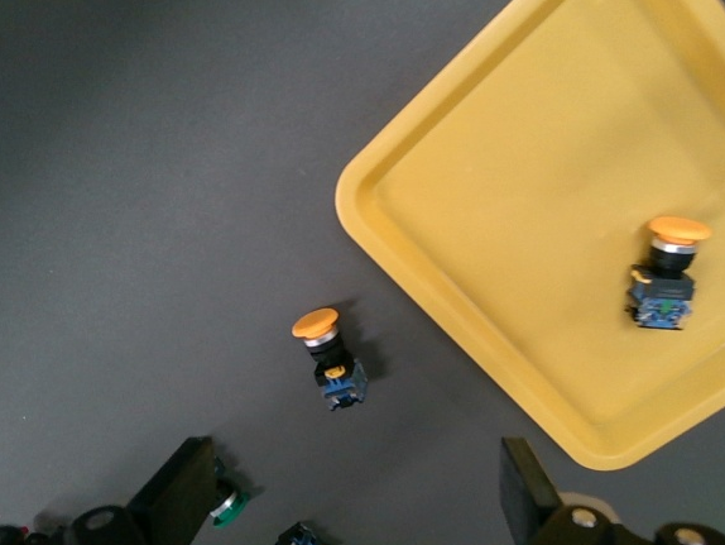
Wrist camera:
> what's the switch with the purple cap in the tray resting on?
its cap is orange, not purple, and it's resting on the tray floor
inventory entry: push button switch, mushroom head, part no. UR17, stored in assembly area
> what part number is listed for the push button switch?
it's listed as UR17
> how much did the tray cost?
can't tell the price from a photo
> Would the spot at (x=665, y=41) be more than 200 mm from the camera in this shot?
Yes
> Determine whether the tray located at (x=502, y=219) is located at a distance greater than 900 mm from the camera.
No
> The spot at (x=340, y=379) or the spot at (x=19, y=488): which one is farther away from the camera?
The spot at (x=19, y=488)
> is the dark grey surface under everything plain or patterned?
it's mostly plain, with just a few tiny light specks.
